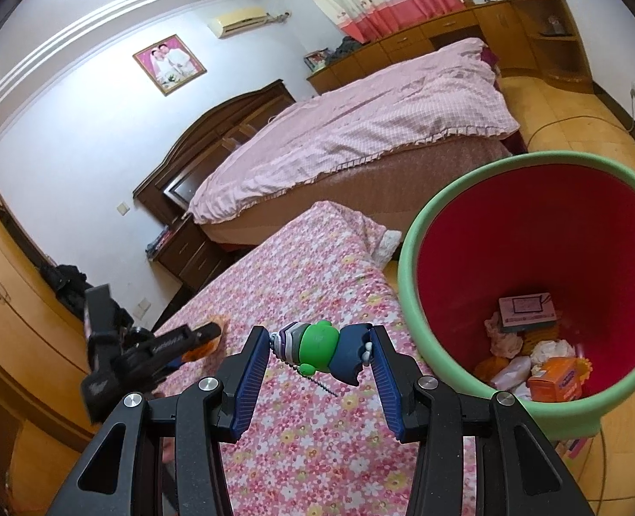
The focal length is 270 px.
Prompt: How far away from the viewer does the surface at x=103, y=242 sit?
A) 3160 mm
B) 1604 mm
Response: B) 1604 mm

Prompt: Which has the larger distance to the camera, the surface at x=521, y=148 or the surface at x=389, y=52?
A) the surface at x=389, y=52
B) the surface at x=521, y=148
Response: A) the surface at x=389, y=52

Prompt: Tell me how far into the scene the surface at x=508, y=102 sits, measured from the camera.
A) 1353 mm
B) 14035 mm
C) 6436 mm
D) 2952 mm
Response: A) 1353 mm

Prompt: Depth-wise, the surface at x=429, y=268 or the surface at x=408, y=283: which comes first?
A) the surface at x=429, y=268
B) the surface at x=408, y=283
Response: B) the surface at x=408, y=283

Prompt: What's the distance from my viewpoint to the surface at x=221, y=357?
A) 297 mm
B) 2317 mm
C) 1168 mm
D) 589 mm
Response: A) 297 mm

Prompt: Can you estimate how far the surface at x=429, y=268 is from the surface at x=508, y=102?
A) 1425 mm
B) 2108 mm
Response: B) 2108 mm

